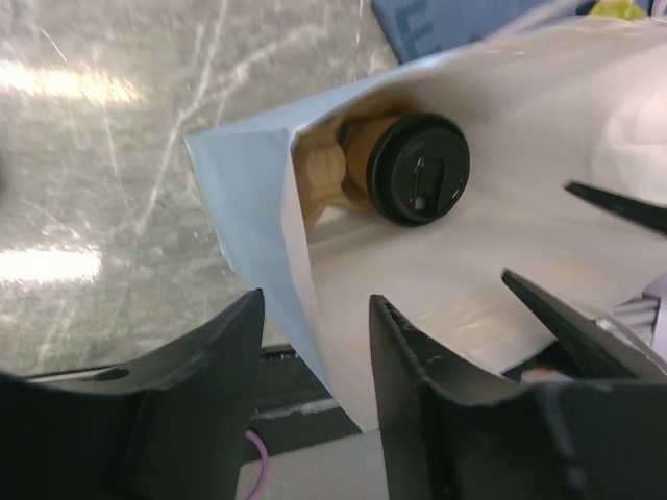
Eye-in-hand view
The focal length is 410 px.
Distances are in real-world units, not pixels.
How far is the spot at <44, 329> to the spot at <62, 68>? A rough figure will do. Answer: approximately 21 cm
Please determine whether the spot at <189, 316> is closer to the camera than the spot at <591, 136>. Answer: no
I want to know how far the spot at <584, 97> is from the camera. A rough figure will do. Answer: approximately 24 cm
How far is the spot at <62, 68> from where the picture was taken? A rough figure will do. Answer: approximately 30 cm
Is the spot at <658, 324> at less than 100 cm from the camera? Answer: yes
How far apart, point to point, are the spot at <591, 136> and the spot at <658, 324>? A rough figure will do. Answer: approximately 70 cm
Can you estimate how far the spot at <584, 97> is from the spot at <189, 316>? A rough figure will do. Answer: approximately 35 cm
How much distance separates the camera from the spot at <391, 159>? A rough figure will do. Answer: approximately 29 cm
